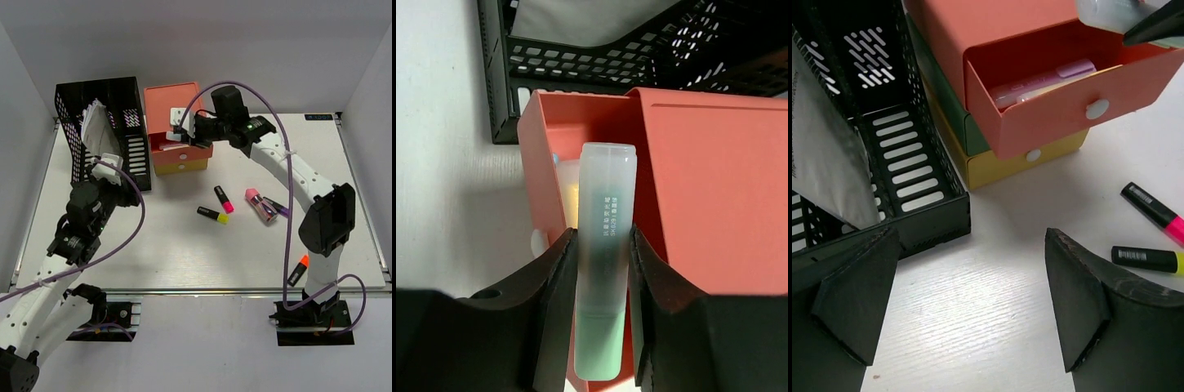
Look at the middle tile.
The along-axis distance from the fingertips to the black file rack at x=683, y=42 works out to 0.31m.
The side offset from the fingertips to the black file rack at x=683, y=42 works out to 0.08m right.
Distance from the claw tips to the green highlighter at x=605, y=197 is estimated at 0.03m.
